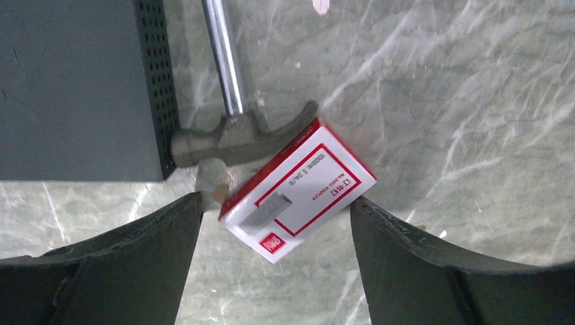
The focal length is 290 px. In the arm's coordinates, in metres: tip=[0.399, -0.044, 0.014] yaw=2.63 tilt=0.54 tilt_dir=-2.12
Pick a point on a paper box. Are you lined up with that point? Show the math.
Paper box: pixel (314, 177)
Where the gripper would land: (274, 198)
Error right in the picture ~ 0.019 m
Error up in the picture ~ 0.017 m
Picture right, in the arm's axes = (cos(yaw), sin(yaw)) = (cos(2.63), sin(2.63)) = (-0.872, 0.490)
Picture up, in the arm's axes = (-sin(yaw), cos(yaw)) = (-0.490, -0.872)
Move = error right * picture right + error up * picture up = 0.019 * (-0.872, 0.490) + 0.017 * (-0.490, -0.872) = (-0.025, -0.006) m
Target = tip + move = (0.399, -0.044) + (-0.025, -0.006) = (0.374, -0.050) m
Distance to move = sqrt((-0.025)**2 + (-0.006)**2) = 0.026 m
Lined up (within 0.02 m)? 0.026 >= 0.02, so no
